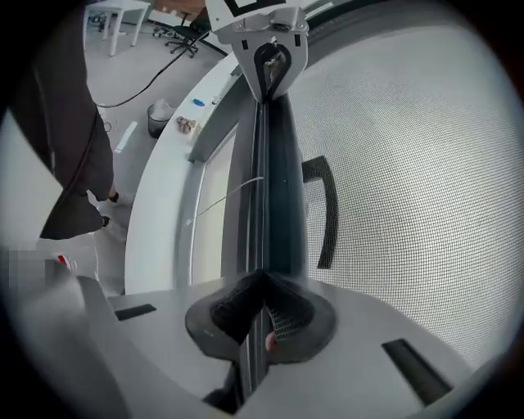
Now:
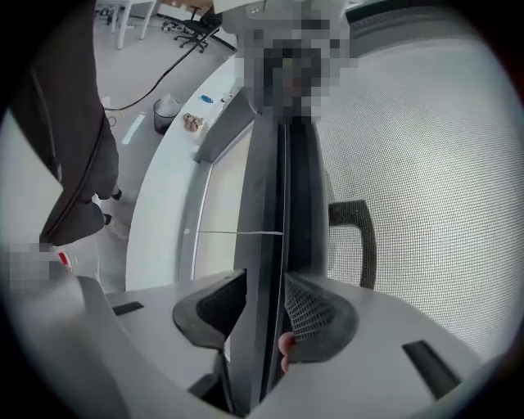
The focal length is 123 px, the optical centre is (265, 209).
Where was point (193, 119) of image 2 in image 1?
[186, 121]
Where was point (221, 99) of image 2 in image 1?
[212, 102]
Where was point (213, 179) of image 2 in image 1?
[207, 177]
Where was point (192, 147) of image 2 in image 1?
[186, 148]
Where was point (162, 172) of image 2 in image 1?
[157, 173]
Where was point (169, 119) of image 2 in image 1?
[162, 123]
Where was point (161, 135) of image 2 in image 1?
[155, 138]
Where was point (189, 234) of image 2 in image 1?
[185, 234]
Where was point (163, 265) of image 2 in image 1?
[160, 266]
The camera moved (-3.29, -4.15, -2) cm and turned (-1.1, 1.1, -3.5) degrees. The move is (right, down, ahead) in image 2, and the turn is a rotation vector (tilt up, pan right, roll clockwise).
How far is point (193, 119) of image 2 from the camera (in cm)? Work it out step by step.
In image 1: (186, 121)
Lens distortion: too large to triangulate
Depth ≈ 68.2 cm
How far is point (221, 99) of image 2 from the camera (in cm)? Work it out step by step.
In image 1: (212, 102)
Lens distortion: too large to triangulate
Depth ≈ 80.8 cm
